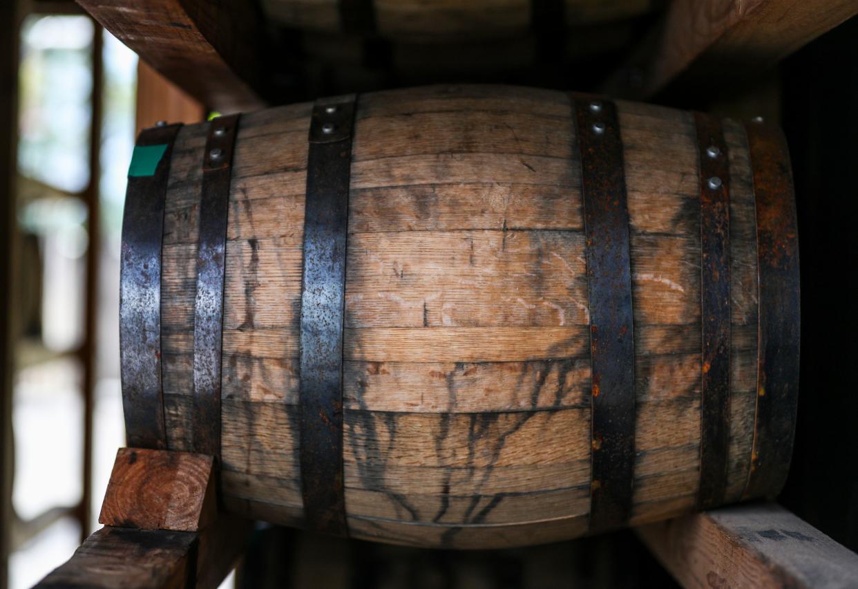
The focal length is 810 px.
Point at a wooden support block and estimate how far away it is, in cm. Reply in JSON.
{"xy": [159, 491], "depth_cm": 103.3}
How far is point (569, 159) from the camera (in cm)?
101.9
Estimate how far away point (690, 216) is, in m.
1.019
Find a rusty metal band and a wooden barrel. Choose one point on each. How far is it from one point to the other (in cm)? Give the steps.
Rusty metal band: at (326, 314), depth: about 96.6 cm
Wooden barrel: at (482, 312), depth: about 95.4 cm
Offset in the image plane: about 18.6 cm
Depth offset = 96.6 - 95.4 = 1.2 cm
Total distance = sqrt(offset in the image plane^2 + depth offset^2) = sqrt(18.6^2 + 1.2^2) = 18.6 cm
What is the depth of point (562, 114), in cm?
105.9
